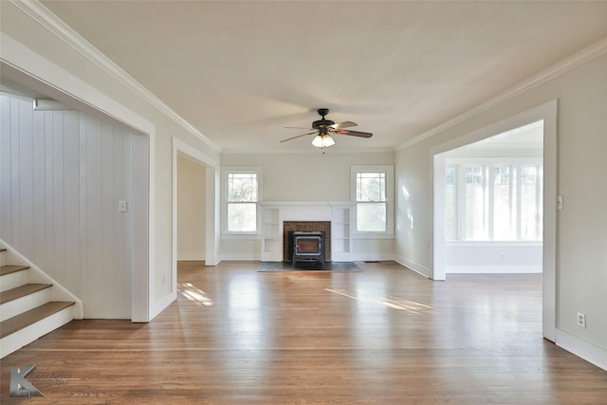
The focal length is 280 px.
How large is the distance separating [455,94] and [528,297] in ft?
10.3

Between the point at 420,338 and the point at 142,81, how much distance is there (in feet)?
12.6

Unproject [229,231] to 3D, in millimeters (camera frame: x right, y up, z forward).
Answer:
(-1754, -701, 6699)

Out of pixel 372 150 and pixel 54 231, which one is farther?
pixel 372 150

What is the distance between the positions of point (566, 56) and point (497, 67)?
0.51 metres

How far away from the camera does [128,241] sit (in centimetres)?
324

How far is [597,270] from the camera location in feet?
7.64

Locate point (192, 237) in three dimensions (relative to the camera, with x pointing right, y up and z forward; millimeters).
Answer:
(-2674, -842, 6738)

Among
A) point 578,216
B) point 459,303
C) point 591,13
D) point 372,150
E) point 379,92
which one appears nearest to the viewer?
point 591,13

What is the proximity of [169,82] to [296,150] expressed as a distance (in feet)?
12.7

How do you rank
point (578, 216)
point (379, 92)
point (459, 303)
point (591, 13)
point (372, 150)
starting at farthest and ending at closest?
point (372, 150) → point (459, 303) → point (379, 92) → point (578, 216) → point (591, 13)

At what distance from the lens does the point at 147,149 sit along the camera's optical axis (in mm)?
3217

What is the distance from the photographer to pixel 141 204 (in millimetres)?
3193

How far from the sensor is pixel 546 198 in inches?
109

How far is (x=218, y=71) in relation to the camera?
266cm

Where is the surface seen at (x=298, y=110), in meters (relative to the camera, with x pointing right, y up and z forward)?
(-0.07, 1.23, 3.75)

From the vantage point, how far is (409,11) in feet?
6.02

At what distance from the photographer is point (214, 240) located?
6.24 meters

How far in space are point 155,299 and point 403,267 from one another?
4.68m

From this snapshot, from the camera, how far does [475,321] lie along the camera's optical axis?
323 cm

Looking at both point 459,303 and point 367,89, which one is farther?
point 459,303

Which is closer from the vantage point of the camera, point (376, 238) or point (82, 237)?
point (82, 237)

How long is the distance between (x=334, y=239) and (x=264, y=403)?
16.0ft
